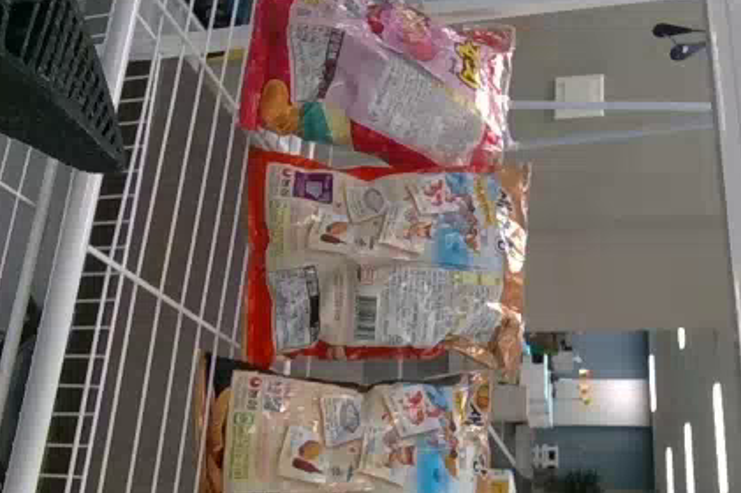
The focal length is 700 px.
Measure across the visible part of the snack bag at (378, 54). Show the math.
Actual size ≈ 21.2 cm
Edges: (255, 26), (507, 84)
Size in the image = √((507 − 255)² + (84 − 26)²) = 259 px
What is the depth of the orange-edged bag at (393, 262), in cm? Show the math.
Actual size ≈ 20.0 cm
Edges: (250, 256), (523, 269)
Size in the image = √((523 − 250)² + (269 − 256)²) = 273 px
Distance = focal length × actual size ÷ size in the image = 700 × 20.0 ÷ 273 = 51.3 cm
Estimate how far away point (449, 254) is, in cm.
49.6
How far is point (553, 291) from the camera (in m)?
1.978
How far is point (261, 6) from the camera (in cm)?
52.0
